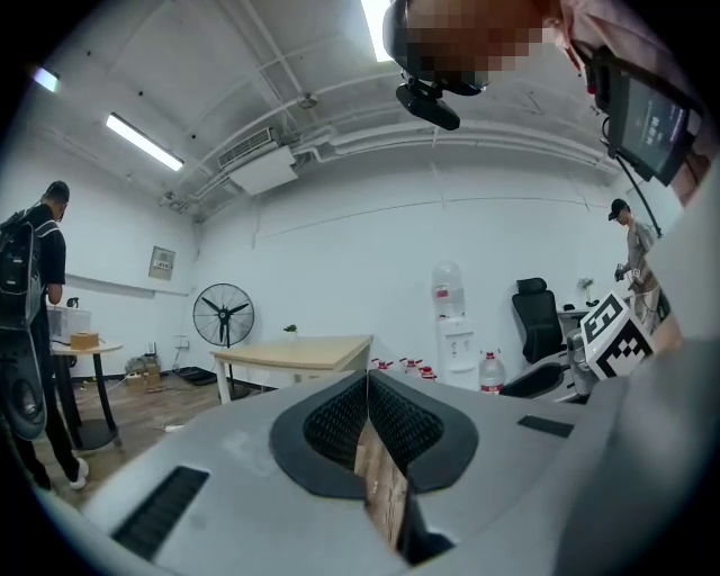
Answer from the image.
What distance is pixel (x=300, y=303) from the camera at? Around 186.3cm.
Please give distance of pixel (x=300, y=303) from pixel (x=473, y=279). Straight line: 183.9cm.
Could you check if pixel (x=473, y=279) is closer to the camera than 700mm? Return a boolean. false
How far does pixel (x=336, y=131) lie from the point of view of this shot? The camera is 151.6cm from pixel (x=336, y=131).
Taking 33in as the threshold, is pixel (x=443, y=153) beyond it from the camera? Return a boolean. true
